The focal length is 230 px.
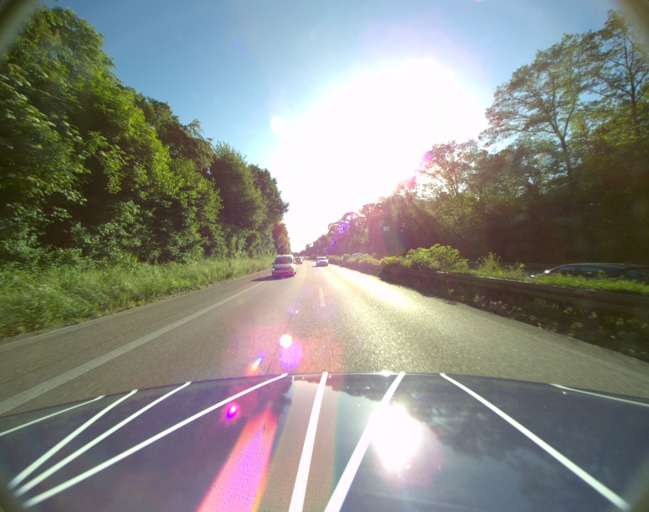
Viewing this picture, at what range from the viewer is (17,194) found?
321 inches

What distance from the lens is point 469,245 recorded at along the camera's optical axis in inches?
1263

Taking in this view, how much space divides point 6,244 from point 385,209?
5999 centimetres

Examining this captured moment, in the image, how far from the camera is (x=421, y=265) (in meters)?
10.8

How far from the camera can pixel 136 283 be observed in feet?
30.5

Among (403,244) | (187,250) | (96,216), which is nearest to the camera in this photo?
(96,216)

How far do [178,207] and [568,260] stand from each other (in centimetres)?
3293

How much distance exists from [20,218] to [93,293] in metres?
4.26

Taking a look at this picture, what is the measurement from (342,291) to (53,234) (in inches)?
500

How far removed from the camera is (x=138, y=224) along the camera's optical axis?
46.4ft

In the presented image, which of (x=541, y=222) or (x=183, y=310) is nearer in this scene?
(x=183, y=310)

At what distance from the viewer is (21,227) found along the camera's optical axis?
8.02 meters

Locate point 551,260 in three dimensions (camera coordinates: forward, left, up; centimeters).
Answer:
(2124, -2108, -17)

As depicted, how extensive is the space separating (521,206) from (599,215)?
21.7ft

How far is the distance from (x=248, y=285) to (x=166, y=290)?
4.71 metres

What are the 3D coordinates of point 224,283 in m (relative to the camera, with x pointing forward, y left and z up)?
(15.76, 7.02, -1.76)

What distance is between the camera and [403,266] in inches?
480

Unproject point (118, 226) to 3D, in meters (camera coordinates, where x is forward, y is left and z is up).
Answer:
(12.05, 10.94, 1.72)

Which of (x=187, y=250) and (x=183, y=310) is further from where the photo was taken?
(x=187, y=250)

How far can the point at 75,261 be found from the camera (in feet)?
31.0

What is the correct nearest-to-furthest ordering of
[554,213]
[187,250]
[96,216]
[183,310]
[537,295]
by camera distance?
[537,295] < [183,310] < [96,216] < [187,250] < [554,213]

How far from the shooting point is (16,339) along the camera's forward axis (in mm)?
4943

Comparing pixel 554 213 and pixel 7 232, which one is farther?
pixel 554 213
